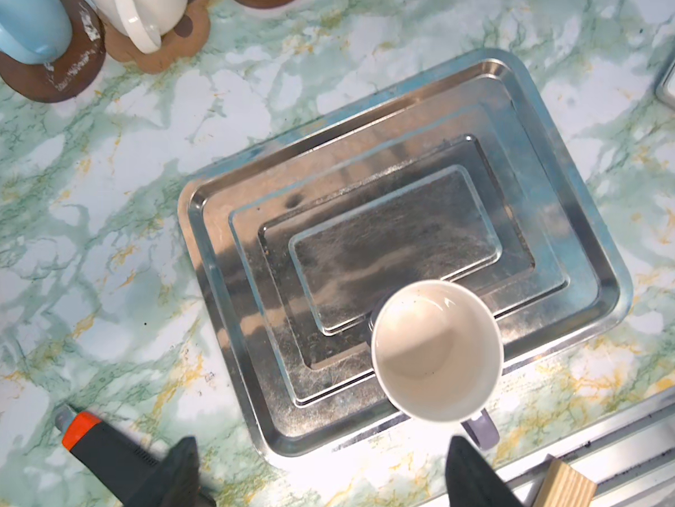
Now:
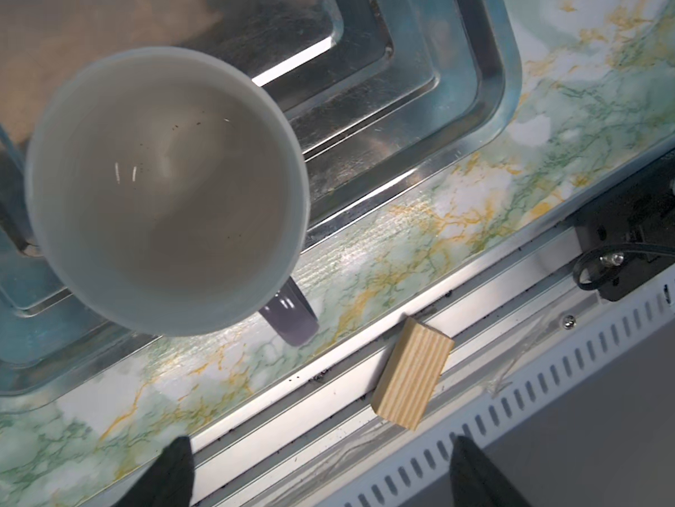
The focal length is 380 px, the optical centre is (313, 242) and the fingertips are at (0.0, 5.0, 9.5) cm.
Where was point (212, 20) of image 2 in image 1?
[425, 245]
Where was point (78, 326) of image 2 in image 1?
[326, 418]
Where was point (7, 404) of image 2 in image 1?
[283, 463]
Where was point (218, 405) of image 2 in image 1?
[405, 500]
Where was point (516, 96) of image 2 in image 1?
[630, 297]
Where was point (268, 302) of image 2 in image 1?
[476, 413]
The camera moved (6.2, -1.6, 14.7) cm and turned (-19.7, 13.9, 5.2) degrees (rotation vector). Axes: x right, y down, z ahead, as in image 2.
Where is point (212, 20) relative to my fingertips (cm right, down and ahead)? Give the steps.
Match in image 1: (425, 245)
Lens distortion: small
Corrected for the turn = (425, 245) rotated by (19.7, -13.9, -5.2) degrees = (327, 105)
Parallax in x = 327 - 212 = 115 px
Pixels from centre = 327 - 313 = 14 px
Depth = (focal length × move right - pixels from centre × move ahead) / parallax = (380 × 6.2 - 14 × 14.7) / 115 = (2356 - 205.8) / 115 = 2150.2 / 115 = 18.7 cm
Right of the camera ≈ -5.0 cm
Down from the camera ≈ -10.2 cm
From the fingertips = (right, down, depth) - fingertips = (-5.0, -10.2, 18.7) - (0.0, 5.0, 9.5) = (-5.0, -15.2, 9.2) cm
Between the fingers? no
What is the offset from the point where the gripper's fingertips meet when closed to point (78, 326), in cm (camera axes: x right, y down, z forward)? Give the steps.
Match in image 1: (326, 418)
Lens distortion: small
Corrected for the turn = (326, 418) rotated by (19.7, -13.9, -5.2) degrees = (244, 280)
Parallax in x = 244 - 78 = 166 px
Pixels from centre = 244 - 313 = -69 px
Depth = (focal length × move right - pixels from centre × move ahead) / parallax = (380 × 6.2 - (-69) × 14.7) / 166 = (2356 - (-1014.3)) / 166 = 3370.3 / 166 = 20.3 cm
Right of the camera ≈ -12.7 cm
Down from the camera ≈ 4.2 cm
From the fingertips = (right, down, depth) - fingertips = (-12.7, 4.2, 20.3) - (0.0, 5.0, 9.5) = (-12.7, -0.8, 10.8) cm
Between the fingers? no
